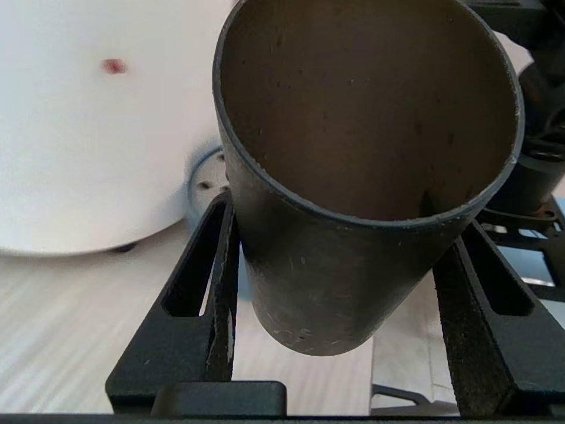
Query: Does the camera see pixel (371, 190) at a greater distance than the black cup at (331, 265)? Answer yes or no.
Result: yes
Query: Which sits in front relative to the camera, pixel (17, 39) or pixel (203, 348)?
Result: pixel (203, 348)
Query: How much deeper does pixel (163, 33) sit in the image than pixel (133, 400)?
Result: 0.107 metres
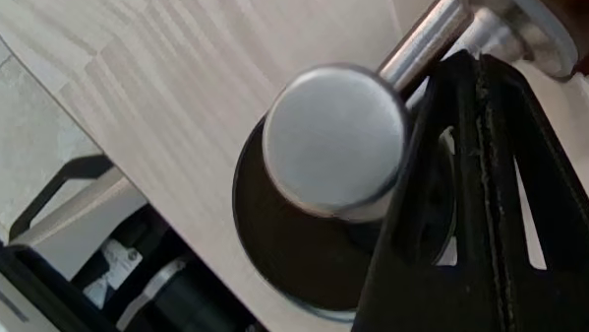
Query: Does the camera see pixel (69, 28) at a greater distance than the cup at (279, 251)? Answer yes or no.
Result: yes
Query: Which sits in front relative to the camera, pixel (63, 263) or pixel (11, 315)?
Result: pixel (11, 315)
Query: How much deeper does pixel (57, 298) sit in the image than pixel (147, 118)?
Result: 0.139 metres
